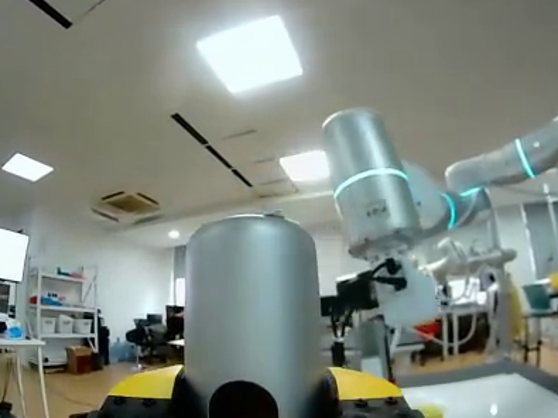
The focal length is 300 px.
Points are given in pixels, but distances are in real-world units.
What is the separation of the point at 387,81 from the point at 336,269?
11.956 feet

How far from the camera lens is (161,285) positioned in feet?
18.94

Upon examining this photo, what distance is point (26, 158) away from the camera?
252.8 cm

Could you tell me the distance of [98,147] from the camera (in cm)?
272.8

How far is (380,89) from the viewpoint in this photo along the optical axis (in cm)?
234.6

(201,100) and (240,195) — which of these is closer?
(201,100)

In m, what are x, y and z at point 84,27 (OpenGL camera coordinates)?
(-1.252, 1.268, -1.406)

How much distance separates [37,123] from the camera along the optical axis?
2.12 meters

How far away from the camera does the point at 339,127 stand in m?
0.38

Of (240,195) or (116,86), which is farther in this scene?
(240,195)

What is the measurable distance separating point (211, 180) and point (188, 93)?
1.62 meters

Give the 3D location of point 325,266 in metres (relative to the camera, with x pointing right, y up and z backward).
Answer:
(0.837, -1.009, -5.220)

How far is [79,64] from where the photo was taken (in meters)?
1.69

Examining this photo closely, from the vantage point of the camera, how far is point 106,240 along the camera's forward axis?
16.056 feet

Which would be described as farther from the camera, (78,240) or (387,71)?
(78,240)

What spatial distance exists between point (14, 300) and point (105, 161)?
2.96 metres

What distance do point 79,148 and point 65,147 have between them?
6.78 inches

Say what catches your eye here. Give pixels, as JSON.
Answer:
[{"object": "grey cylindrical probe", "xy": [250, 400]}]
